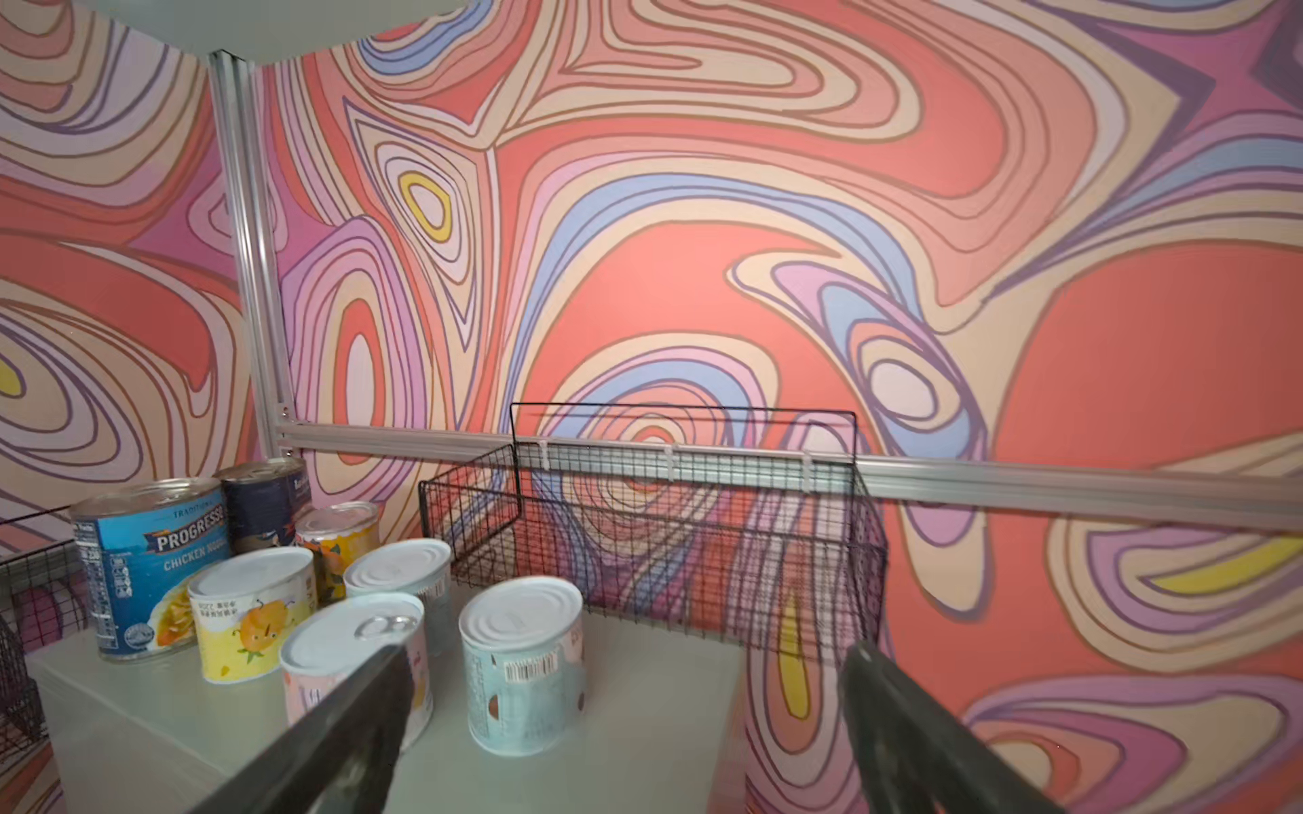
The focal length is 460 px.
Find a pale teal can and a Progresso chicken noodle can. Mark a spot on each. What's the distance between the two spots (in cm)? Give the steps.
Pale teal can: pixel (524, 670), depth ≈ 25.5 cm
Progresso chicken noodle can: pixel (151, 564), depth ≈ 34.6 cm
Offset across the image ≈ 30.5 cm
Depth offset = 34.6 − 25.5 = 9.1 cm
Total distance = √(offset across the image² + depth offset²) = √(30.5² + 9.1²) = 31.8 cm
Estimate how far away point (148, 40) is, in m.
0.579
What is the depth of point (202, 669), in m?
0.339
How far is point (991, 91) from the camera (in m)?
0.385
